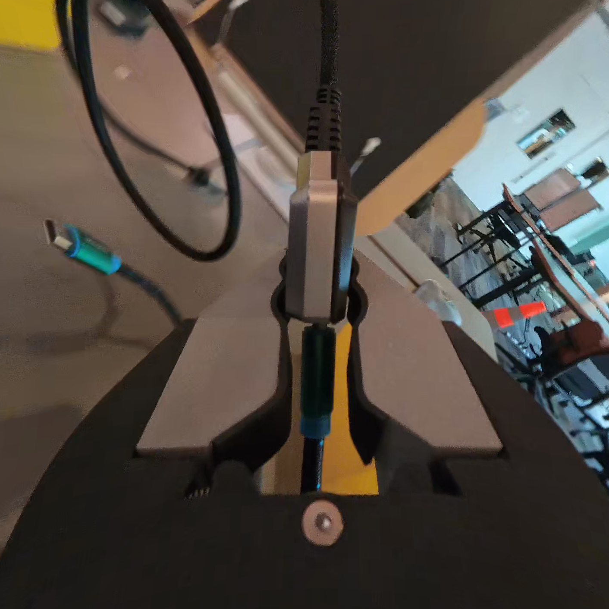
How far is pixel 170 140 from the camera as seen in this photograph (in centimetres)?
41.9

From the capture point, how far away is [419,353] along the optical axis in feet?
0.275

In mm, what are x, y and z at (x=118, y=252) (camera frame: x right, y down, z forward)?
(-157, -46, 303)

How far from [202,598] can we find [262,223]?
0.440 metres

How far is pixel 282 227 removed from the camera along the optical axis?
482mm

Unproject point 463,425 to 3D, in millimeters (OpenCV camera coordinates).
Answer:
(31, 23, 68)

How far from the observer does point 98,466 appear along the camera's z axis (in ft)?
0.210

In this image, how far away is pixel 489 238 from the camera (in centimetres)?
449.4

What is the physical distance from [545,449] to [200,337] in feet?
0.254

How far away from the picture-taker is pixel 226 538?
0.051m

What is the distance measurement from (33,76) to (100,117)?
0.297 m

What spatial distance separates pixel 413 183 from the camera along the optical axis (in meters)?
0.420

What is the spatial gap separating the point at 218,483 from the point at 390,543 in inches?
1.12

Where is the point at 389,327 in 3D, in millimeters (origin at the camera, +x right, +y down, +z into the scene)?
(23, 6, 92)

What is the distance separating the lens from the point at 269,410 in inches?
2.84

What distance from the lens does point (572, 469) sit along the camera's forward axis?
0.060 metres

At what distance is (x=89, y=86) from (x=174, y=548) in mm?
174

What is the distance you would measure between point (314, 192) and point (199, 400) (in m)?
0.057
